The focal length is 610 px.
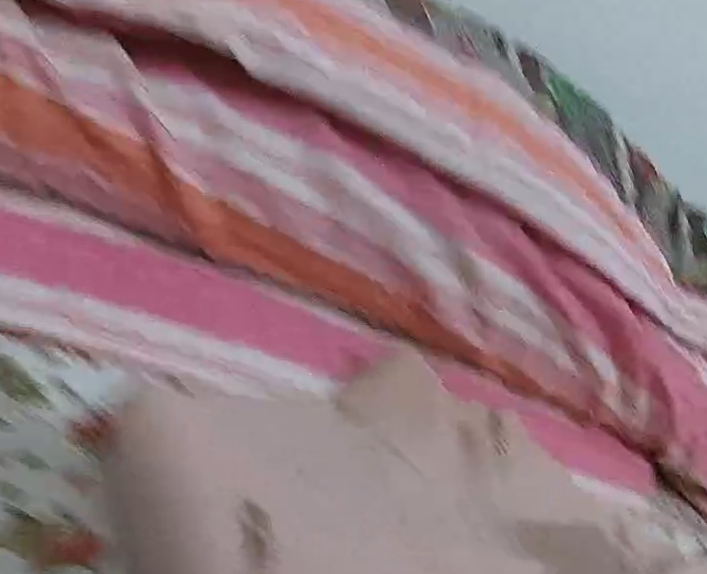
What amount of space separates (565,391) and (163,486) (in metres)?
0.350

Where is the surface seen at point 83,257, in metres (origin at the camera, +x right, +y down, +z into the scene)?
(-0.142, -0.021, 0.301)

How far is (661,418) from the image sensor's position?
0.455 m

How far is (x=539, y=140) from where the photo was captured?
41.9 centimetres

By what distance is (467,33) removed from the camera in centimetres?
49.9

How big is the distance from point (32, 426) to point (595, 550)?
0.309 meters

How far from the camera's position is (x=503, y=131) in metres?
0.395

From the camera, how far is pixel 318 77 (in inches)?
12.79

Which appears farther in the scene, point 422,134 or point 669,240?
point 669,240

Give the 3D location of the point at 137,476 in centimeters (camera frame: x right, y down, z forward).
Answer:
(-7.2, 6.2, 18.5)

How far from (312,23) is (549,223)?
7.66 inches

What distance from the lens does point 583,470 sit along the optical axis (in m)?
0.417

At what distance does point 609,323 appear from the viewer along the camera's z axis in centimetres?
42.0

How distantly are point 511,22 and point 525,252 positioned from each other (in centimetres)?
31.1

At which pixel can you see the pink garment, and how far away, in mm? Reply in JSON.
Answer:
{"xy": [378, 557], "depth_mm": 205}

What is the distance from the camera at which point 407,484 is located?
273mm

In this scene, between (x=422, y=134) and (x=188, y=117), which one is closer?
(x=188, y=117)

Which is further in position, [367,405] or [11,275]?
[367,405]
